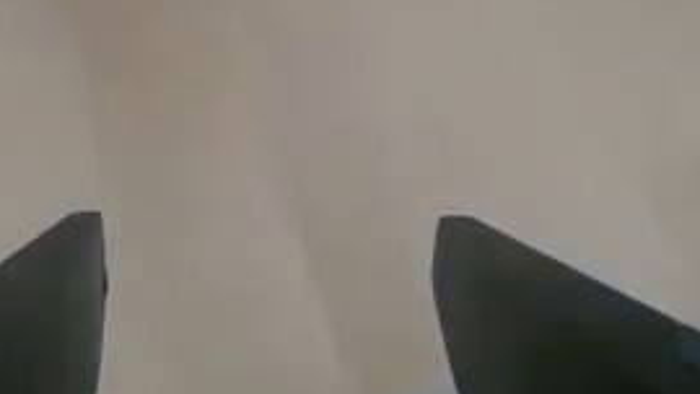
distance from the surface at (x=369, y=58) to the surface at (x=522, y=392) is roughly 18.4cm
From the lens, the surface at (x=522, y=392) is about 8.9cm away.
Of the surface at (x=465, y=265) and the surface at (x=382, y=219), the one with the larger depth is the surface at (x=382, y=219).
